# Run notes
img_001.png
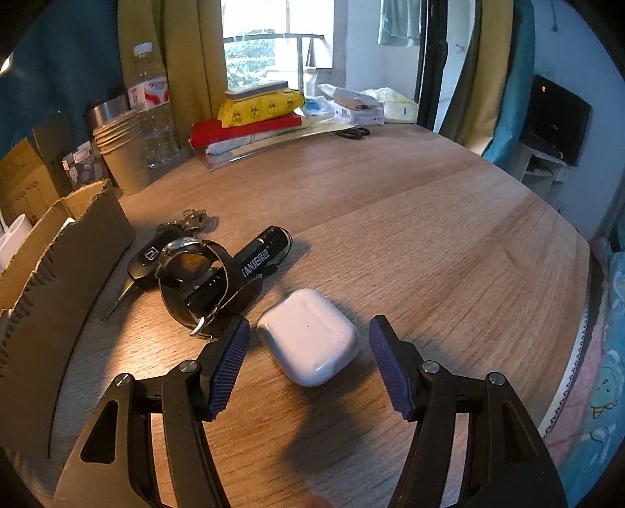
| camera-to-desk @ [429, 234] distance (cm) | 20 |
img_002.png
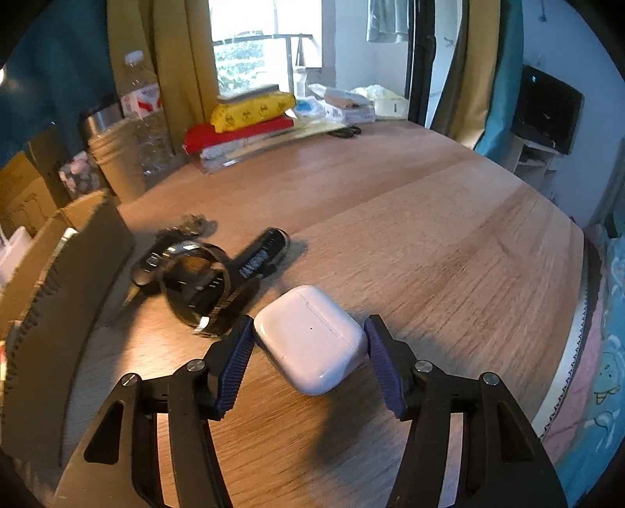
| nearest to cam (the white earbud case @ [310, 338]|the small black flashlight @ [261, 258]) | white earbud case |
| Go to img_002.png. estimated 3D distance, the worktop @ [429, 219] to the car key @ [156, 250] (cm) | 25 |
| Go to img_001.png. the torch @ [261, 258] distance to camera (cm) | 16 |
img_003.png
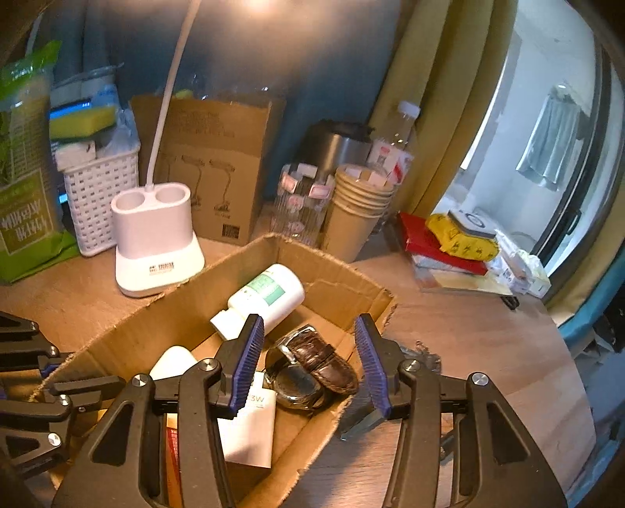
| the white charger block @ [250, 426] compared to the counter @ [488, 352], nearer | white charger block |
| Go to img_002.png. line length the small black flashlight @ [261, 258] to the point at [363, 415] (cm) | 12 |
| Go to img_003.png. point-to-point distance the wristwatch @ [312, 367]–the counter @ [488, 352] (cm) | 28 |
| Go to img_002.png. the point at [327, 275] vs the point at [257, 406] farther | point at [327, 275] |
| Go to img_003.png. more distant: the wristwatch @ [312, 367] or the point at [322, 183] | point at [322, 183] |
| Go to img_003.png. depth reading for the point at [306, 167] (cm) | 28 |
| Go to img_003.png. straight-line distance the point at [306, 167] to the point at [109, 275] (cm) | 27 |
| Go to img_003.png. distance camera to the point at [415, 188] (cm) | 39 |
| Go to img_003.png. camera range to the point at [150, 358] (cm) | 13 |
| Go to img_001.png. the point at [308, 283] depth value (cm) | 17 |
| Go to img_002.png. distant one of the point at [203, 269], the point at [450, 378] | point at [203, 269] |
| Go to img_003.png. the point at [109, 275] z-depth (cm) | 20 |
